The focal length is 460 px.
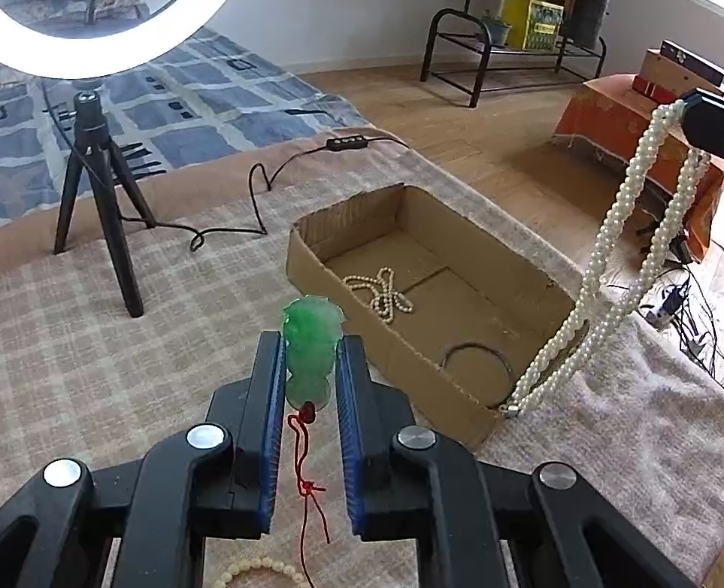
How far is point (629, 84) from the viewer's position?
1.66 meters

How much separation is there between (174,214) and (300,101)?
1.478 feet

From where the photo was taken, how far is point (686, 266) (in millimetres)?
1248

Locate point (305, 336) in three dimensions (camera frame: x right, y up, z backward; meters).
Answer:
(-0.015, -0.011, -0.121)

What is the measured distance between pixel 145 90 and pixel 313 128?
0.37 meters

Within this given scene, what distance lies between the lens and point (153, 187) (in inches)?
20.92

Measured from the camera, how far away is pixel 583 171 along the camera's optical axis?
5.248ft

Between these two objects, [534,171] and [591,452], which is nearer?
[591,452]

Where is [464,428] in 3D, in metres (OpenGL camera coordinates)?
(0.079, -0.103, -0.340)

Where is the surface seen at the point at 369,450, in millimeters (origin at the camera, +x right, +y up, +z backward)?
(2, -29, -83)

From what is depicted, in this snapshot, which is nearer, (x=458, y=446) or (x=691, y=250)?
(x=458, y=446)

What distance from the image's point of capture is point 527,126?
1828 mm

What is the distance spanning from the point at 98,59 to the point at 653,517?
1.996 feet

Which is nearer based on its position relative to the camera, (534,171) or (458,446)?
(458,446)

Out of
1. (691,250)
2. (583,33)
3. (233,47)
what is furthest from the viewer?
(583,33)

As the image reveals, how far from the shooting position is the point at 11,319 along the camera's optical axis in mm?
348

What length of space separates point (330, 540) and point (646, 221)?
1.57 m

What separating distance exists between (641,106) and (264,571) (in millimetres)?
1900

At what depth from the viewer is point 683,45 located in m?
2.26

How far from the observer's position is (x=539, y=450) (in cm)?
36.8

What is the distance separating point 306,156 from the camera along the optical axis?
64.4 centimetres

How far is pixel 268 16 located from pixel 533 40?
1.32 metres

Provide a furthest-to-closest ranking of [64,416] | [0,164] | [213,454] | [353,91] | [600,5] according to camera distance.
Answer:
[600,5]
[353,91]
[0,164]
[64,416]
[213,454]
